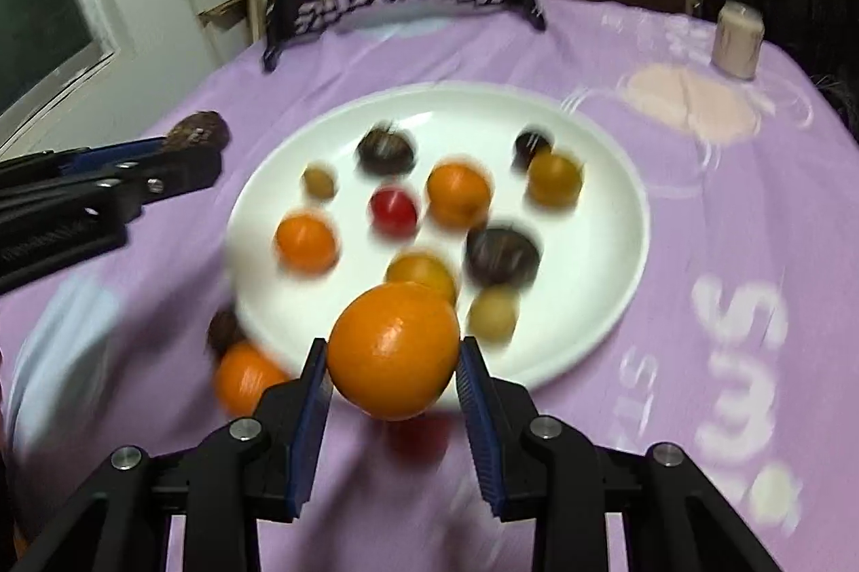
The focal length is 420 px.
To push the white plate at (593, 246) off the nearer of the photo's left and right edges, which side of it do I poke, right or left?
A: right
B: left
B: left
Swinging the camera to the right, is the white plate at (593, 246) lost from view earlier or later than the middle of the current shot?
A: earlier
B: later
B: later
